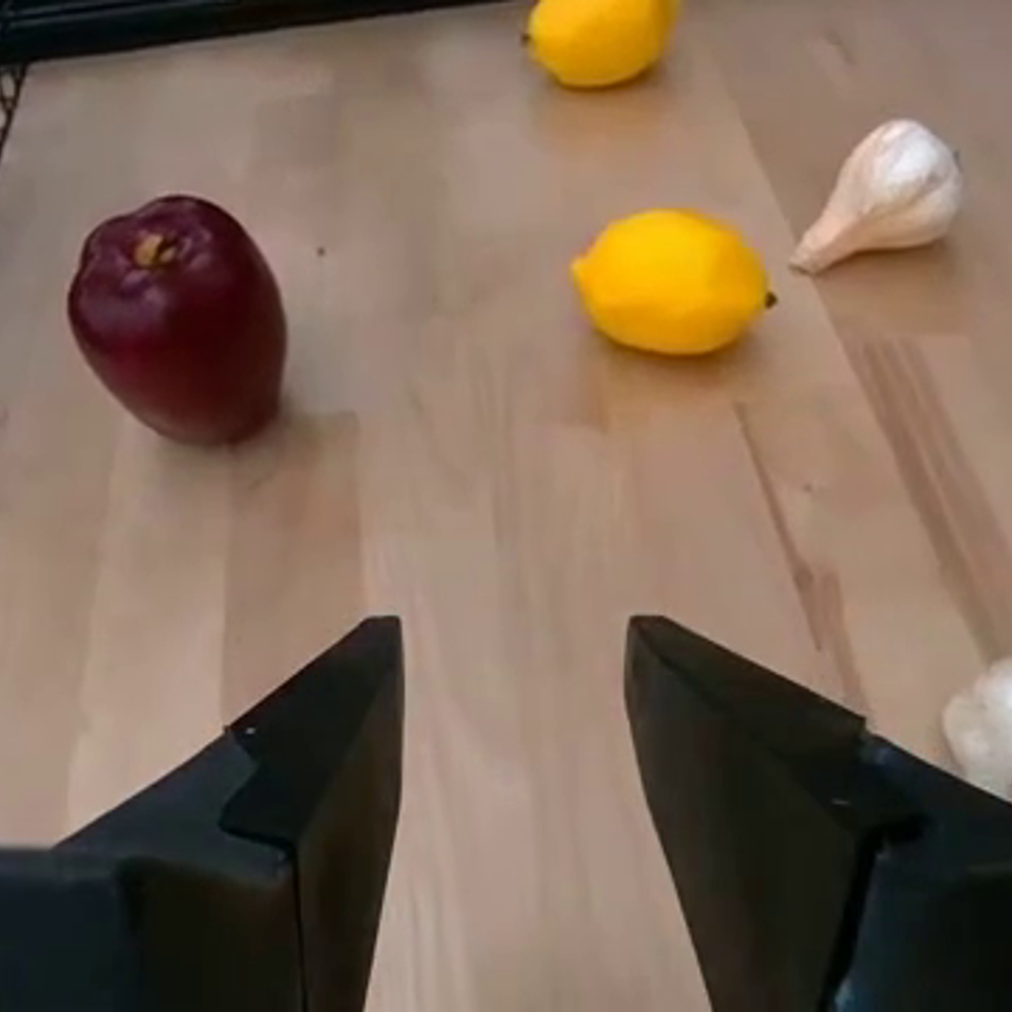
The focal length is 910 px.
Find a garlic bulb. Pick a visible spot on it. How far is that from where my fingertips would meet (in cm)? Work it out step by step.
Where the fingertips would meet: pixel (518, 675), depth ≈ 11.0 cm
Garlic bulb: pixel (898, 192), depth ≈ 34.2 cm
Ahead = object depth - fingertip depth = 34.2 - 11.0 = 23.2 cm
Right of the fingertips ≈ 16.5 cm
Down from the fingertips ≈ -14.1 cm
Distance = √(ahead² + right² + down²) = √(23.2² + 16.5² + (-14.1)²) = 31.8 cm
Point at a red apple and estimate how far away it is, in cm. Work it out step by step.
Location: (175, 305)
Edges: (133, 212), (231, 439)
Apparent size = √((231 - 133)² + (439 - 212)²) = 247 px
Actual size ≈ 8.2 cm
Distance = focal length · actual size / apparent size = 910 · 8.2 / 247 = 30.2 cm
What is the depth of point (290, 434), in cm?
34.6
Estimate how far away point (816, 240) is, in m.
0.362
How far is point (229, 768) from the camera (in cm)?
7.0
